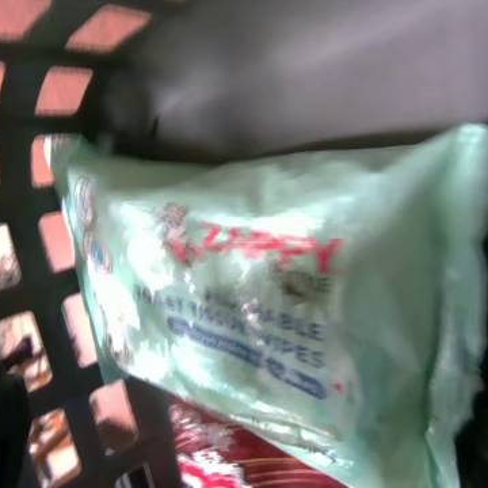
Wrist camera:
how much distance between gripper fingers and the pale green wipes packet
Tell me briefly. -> 1.3 inches from the fingertips.
